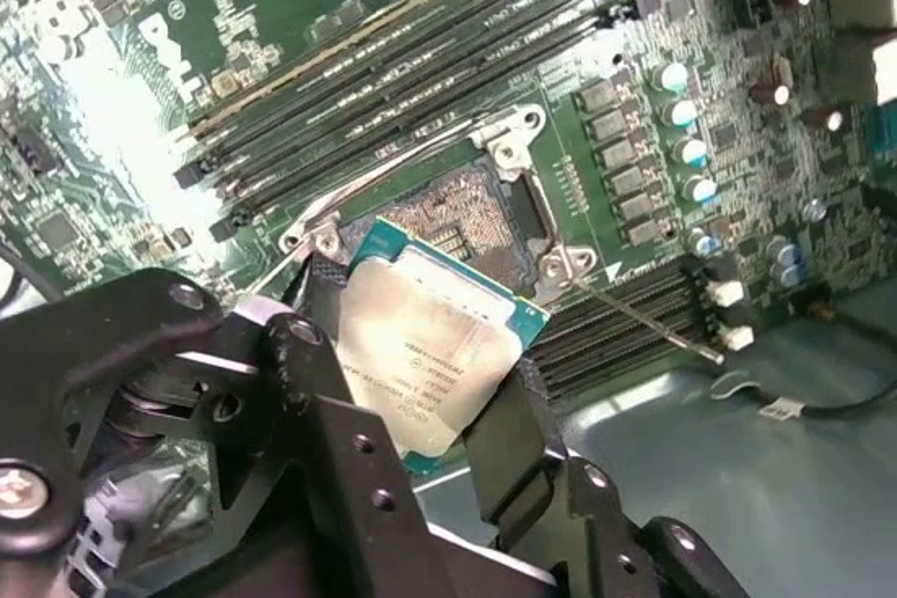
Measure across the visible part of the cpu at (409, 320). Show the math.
True span ≈ 4.4 cm
Edges: (350, 261), (488, 399)
Apparent span = √((488 − 350)² + (399 − 261)²) = 195 px
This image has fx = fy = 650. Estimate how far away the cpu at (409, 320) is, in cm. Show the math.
Distance = focal length × true span ÷ apparent span = 650 × 4.4 ÷ 195 = 14.7 cm
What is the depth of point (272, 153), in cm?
22.1
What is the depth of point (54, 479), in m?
0.066
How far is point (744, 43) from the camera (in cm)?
20.8
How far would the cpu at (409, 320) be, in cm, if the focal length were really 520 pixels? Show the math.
Distance = focal length × true span ÷ apparent span = 520 × 4.4 ÷ 195 = 11.7 cm
